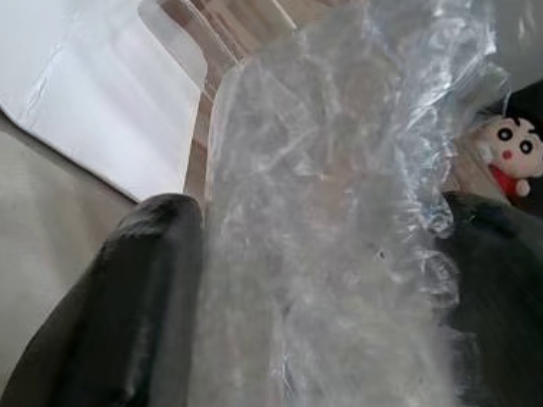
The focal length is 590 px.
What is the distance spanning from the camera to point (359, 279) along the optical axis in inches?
3.60

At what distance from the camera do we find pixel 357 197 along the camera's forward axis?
96mm

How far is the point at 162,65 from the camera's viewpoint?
0.20 m

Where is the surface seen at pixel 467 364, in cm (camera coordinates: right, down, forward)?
(2.7, 2.2, 8.1)

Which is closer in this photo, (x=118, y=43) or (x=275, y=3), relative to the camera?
(x=118, y=43)

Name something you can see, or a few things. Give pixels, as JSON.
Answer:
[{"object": "crumpled clear plastic wrap", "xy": [337, 311]}]

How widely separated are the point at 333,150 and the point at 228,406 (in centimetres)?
4.6

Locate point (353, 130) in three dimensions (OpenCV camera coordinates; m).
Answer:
(0.014, -0.013, 0.102)

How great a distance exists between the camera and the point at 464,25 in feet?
0.34

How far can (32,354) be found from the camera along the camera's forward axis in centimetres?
6.1

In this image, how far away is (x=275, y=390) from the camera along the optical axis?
8.8cm

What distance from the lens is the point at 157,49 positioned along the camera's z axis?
0.653ft

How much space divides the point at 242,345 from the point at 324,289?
0.02 metres

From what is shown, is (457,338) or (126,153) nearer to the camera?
(457,338)

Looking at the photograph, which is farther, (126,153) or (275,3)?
(275,3)

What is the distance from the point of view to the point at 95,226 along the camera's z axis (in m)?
0.13

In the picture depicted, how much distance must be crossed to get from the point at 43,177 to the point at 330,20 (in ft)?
0.23

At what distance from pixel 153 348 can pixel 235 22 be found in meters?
0.26
